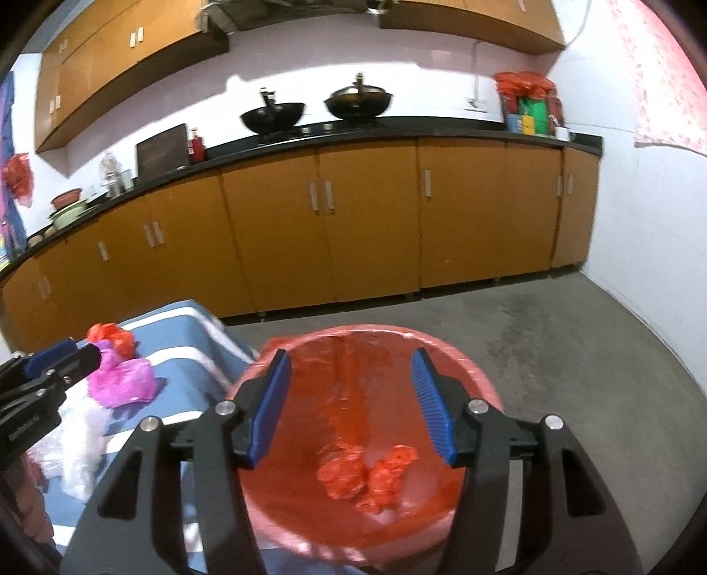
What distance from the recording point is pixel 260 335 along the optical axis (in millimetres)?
1158

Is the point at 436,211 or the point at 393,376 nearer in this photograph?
the point at 393,376

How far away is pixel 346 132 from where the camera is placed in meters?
0.86

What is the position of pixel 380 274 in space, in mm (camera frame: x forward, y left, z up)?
(1151, -121, 60)

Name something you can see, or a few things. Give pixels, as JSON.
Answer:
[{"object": "red bag", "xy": [113, 336]}, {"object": "pink bag", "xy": [122, 383]}, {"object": "bin", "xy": [274, 354]}]

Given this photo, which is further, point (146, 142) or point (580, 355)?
point (146, 142)

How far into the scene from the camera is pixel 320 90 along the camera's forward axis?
1193 mm

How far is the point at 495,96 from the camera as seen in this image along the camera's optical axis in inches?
47.88

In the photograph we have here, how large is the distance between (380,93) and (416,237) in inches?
25.64

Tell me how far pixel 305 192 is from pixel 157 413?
88.2 cm

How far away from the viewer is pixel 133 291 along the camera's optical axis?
3.491ft

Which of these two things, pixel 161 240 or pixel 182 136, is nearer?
pixel 161 240

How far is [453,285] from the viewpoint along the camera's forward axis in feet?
4.33

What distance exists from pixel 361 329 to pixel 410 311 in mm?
885

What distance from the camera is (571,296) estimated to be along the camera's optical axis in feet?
3.56

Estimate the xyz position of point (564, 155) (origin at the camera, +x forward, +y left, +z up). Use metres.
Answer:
(0.882, -1.022, 0.641)

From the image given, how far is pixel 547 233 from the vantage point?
43.16 inches

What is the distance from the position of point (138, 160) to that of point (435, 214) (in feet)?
5.76
